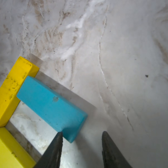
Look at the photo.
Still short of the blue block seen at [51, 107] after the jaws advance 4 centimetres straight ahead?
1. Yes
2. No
2. No
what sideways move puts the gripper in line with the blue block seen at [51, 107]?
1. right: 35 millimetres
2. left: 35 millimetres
2. left: 35 millimetres
